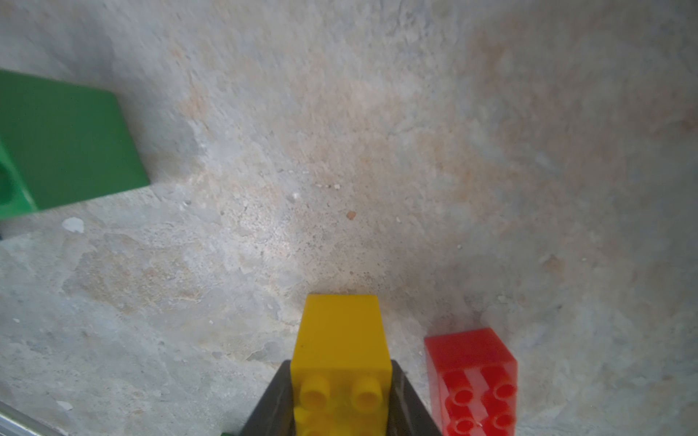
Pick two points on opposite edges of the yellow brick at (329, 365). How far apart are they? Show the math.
Real span ≈ 3.2 cm
Endpoints: (290, 365), (390, 365)
Span in the image = 390 - 290 = 100 px
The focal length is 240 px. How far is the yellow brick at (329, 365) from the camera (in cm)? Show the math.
Distance from the camera = focal length × real span / span in the image = 240 × 3.2 / 100 = 7.7 cm
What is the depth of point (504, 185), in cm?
9.5
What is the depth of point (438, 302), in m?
0.112
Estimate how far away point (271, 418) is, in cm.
6.6
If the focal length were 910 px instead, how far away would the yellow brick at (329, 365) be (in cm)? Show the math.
Distance from the camera = focal length × real span / span in the image = 910 × 3.2 / 100 = 29.1 cm
